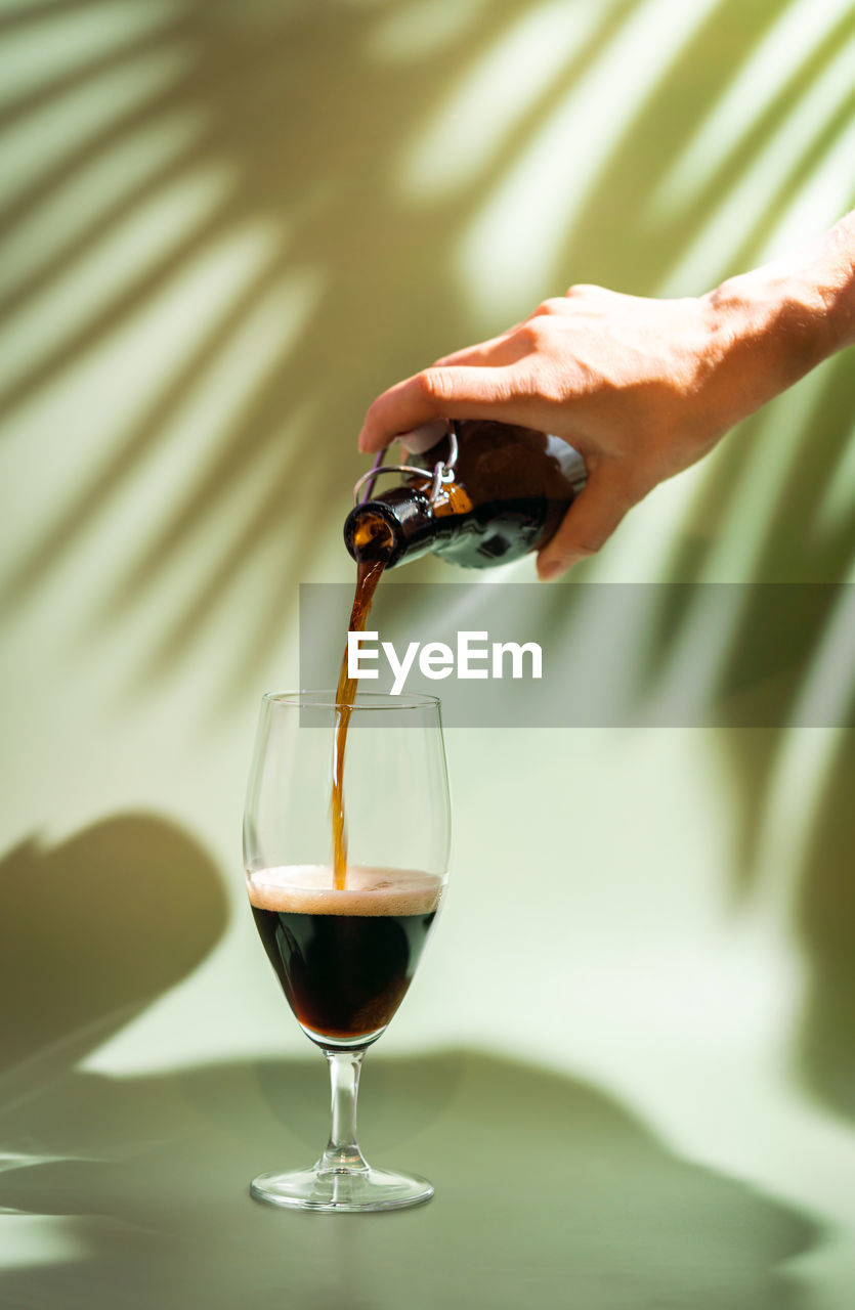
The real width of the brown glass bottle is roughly 0.058 m.
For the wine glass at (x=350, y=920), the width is 0.065 m.
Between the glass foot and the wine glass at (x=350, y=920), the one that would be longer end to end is the wine glass.
